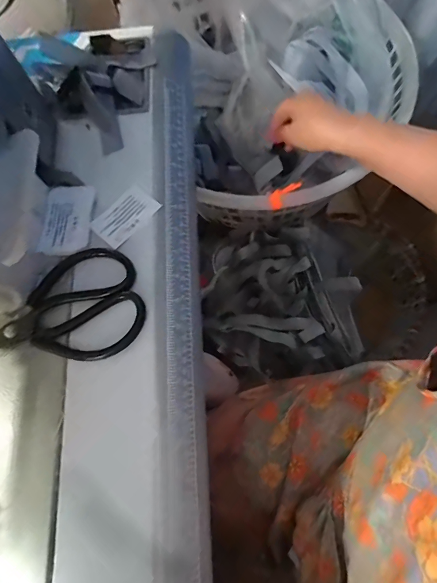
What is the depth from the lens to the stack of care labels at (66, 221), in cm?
35.4
